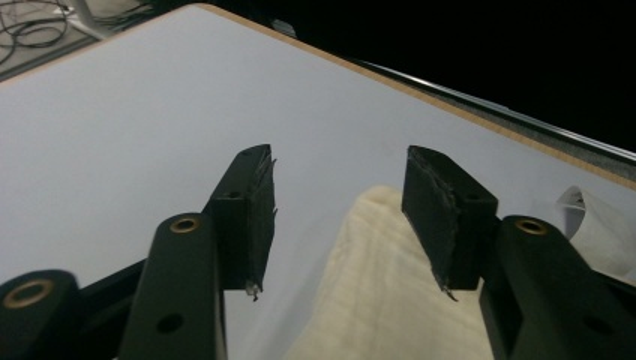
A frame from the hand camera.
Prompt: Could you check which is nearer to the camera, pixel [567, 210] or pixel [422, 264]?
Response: pixel [422, 264]

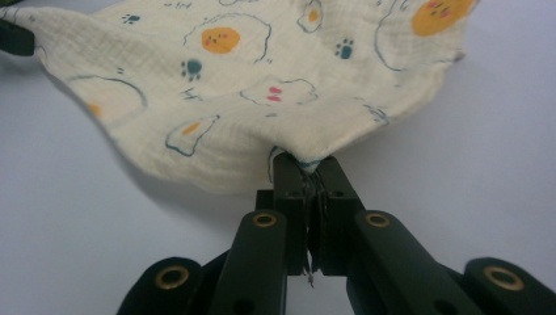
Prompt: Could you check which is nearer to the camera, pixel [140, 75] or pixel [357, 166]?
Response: pixel [357, 166]

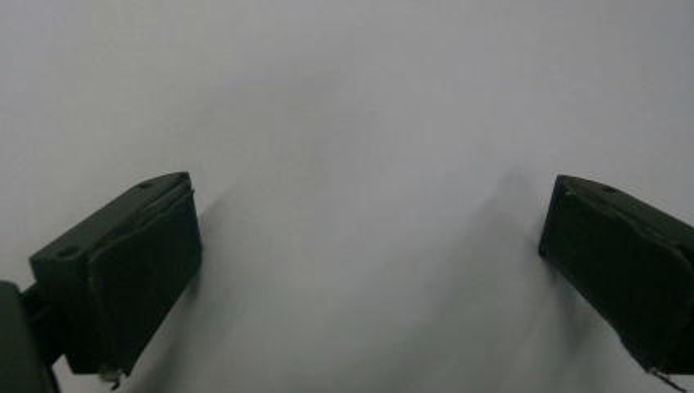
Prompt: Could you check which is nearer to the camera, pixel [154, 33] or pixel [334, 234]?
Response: pixel [334, 234]

